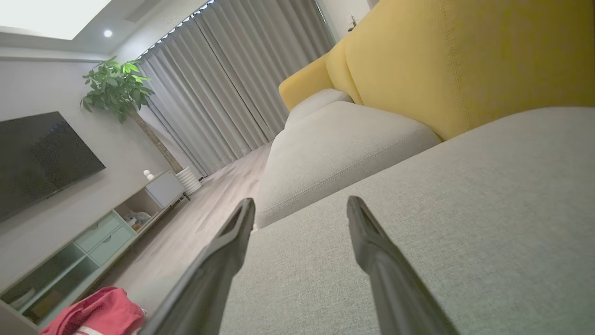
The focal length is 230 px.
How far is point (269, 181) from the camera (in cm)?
77.0
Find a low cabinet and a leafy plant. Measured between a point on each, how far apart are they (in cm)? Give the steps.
Low cabinet: pixel (93, 242), depth ≈ 180.9 cm
Leafy plant: pixel (115, 86), depth ≈ 270.1 cm
Offset in the image plane ≈ 175.4 cm
Depth offset = 270.1 - 180.9 = 89.2 cm
Straight-line distance = √(offset in the image plane² + depth offset²) = √(175.4² + 89.2²) = 196.8 cm
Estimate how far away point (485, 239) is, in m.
0.204
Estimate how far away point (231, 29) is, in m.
3.126
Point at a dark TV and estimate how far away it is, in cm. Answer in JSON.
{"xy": [42, 157], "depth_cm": 191.2}
